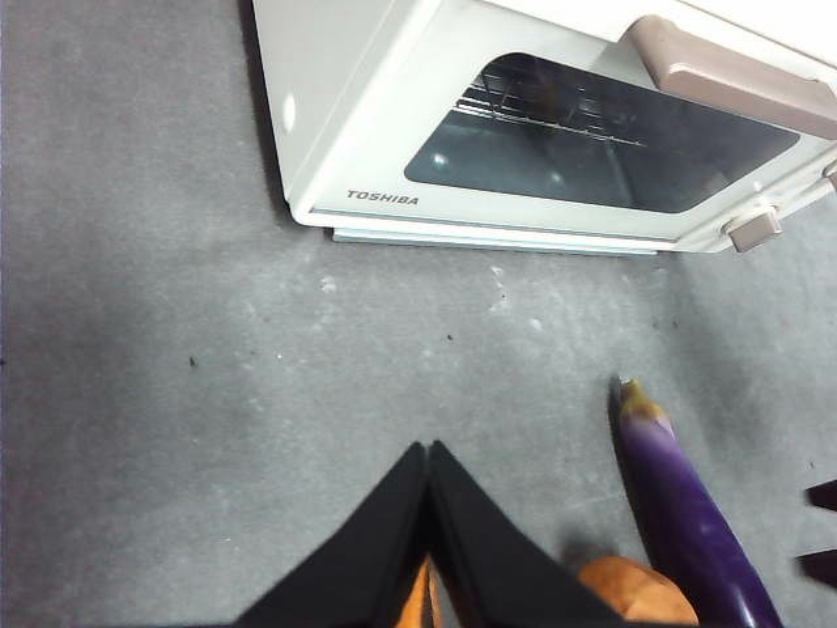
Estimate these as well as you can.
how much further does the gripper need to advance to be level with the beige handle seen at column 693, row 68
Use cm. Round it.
13 cm
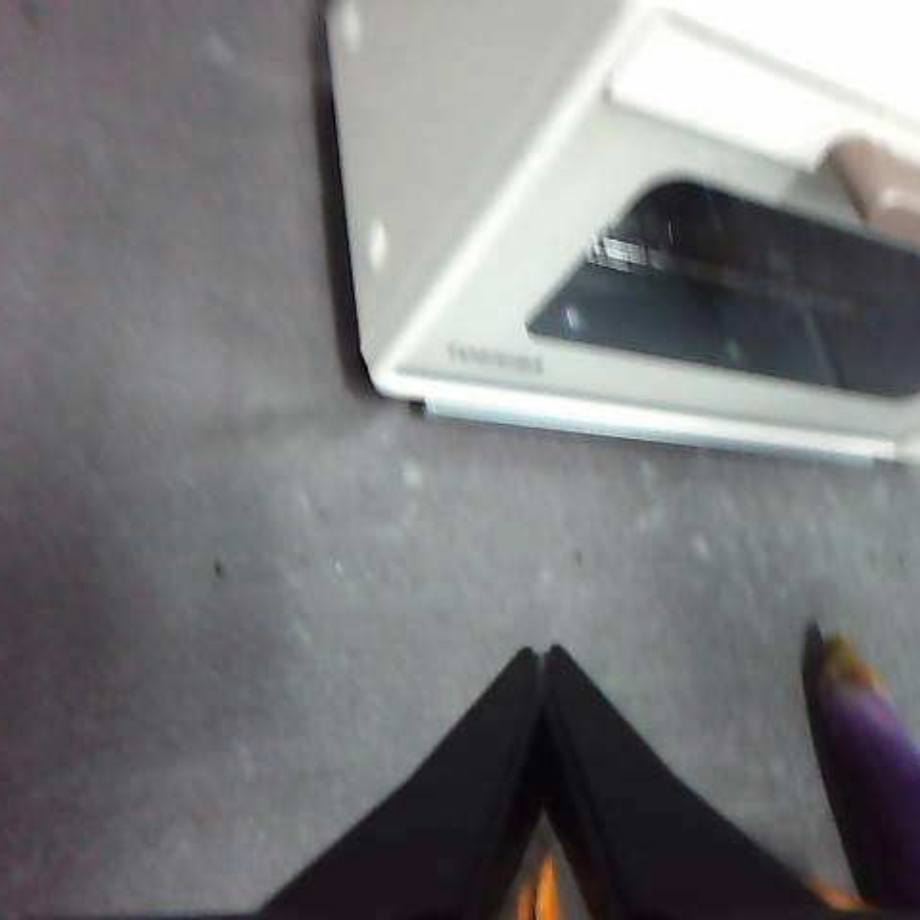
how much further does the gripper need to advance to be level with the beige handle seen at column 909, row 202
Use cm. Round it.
15 cm
